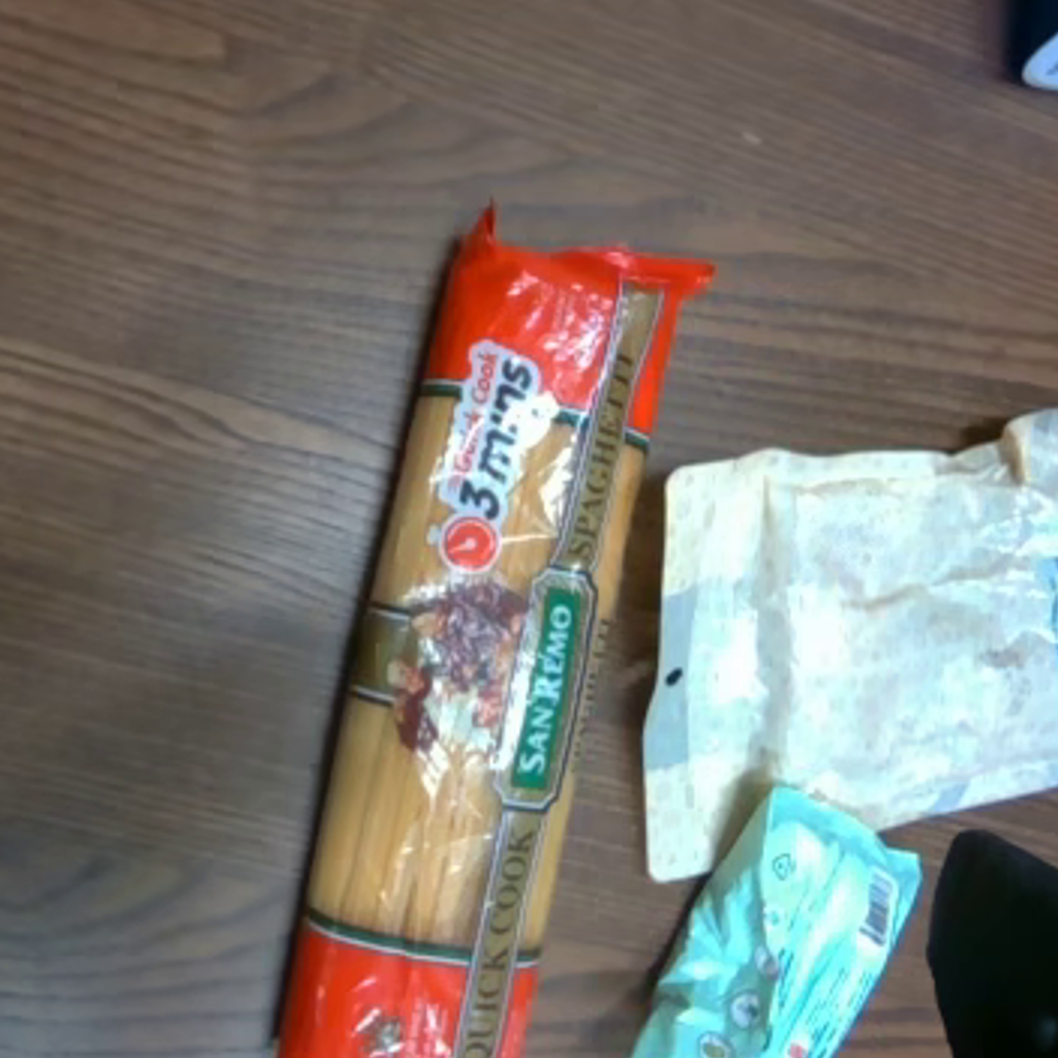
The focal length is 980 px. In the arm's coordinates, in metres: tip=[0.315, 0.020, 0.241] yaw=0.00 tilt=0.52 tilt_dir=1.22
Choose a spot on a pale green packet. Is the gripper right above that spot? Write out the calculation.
Pale green packet: at (810, 894)
Where the gripper would land: (265, 654)
Error right in the picture ≈ 0.190 m
Error up in the picture ≈ -0.083 m
Picture right, in the arm's axes = (cos(yaw), sin(yaw)) = (cos(0.00), sin(0.00)) = (1.000, 0.000)
Picture up, in the arm's axes = (-sin(yaw), cos(yaw)) = (0.000, 1.000)
Move = error right * picture right + error up * picture up = 0.190 * (1.000, 0.000) + (-0.083) * (0.000, 1.000) = (0.190, -0.083) m
Goal = tip + move = (0.315, 0.020) + (0.190, -0.083) = (0.505, -0.063) m
Length of the move = sqrt(0.190^2 + (-0.083)^2) = 0.207 m
Lined up (within 0.02 m)? 0.207 >= 0.02, so no
